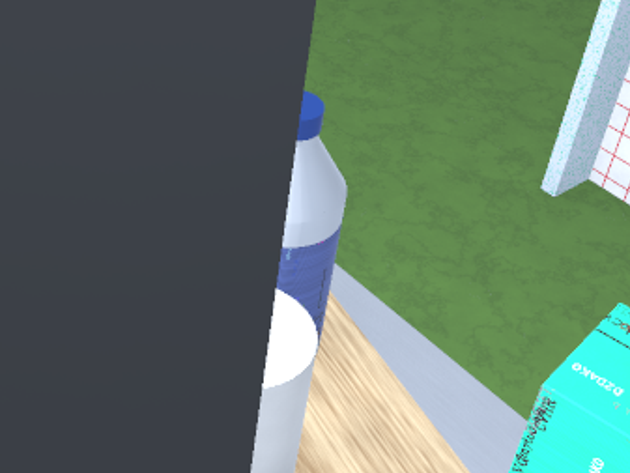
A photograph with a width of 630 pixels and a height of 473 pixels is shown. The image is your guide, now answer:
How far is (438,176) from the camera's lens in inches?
84.44

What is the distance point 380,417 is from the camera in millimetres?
656

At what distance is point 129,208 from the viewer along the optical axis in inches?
12.69

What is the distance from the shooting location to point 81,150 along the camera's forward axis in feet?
1.005

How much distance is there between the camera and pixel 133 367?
36.7cm
